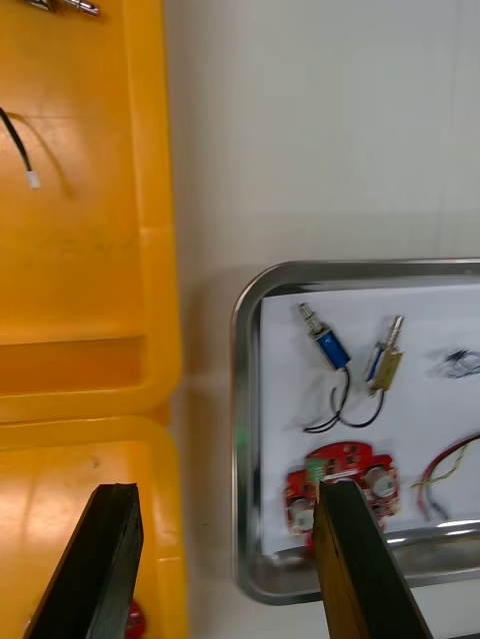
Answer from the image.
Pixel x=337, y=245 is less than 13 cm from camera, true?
No.

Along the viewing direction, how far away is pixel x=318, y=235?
Approximately 25.8 cm.

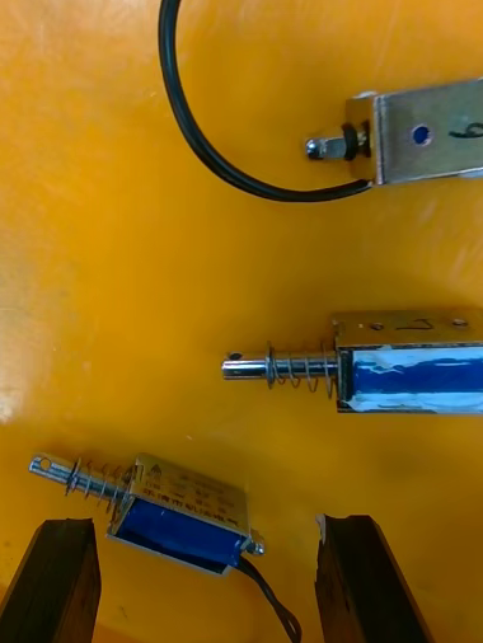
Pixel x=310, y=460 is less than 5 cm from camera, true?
No.

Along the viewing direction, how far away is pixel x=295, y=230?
Approximately 9.6 cm.

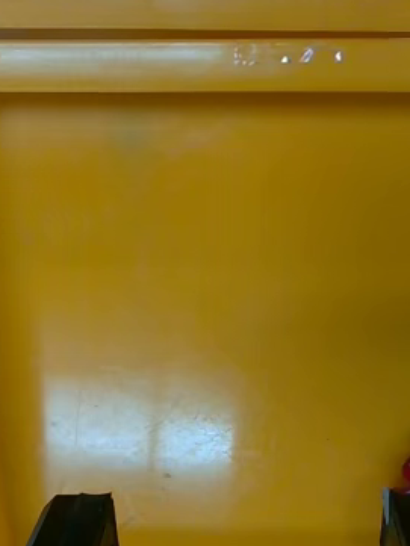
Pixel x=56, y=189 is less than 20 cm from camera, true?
No.

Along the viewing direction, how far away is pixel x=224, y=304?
Approximately 27.1 cm.

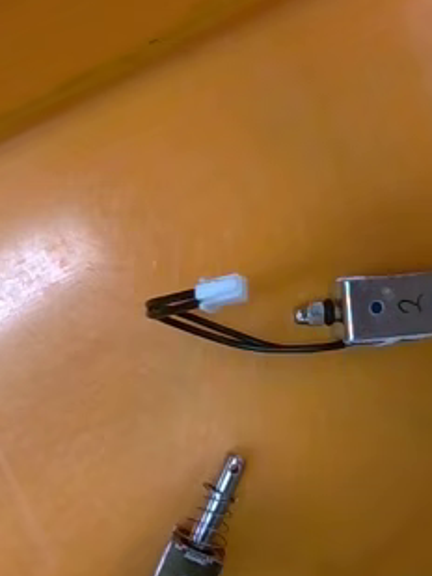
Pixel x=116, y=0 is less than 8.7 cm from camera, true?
No.

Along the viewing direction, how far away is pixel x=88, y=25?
Approximately 15.7 cm.

